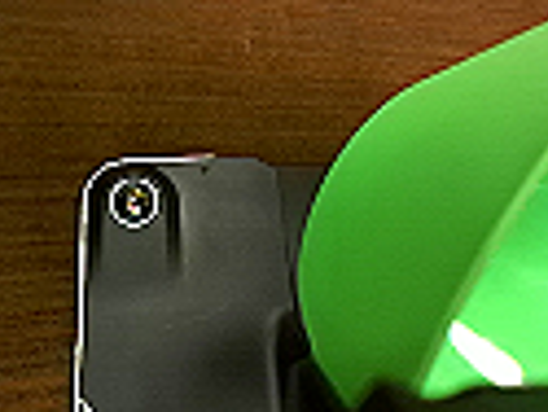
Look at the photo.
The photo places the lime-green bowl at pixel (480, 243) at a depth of 7.8 cm.
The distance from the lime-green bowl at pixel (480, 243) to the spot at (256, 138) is 58.9 cm.
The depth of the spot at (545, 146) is 7.7 cm.
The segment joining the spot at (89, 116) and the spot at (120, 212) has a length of 23.2 cm.
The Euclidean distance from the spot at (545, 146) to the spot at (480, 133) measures 1.5 cm.
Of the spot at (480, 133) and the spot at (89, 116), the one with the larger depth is the spot at (89, 116).
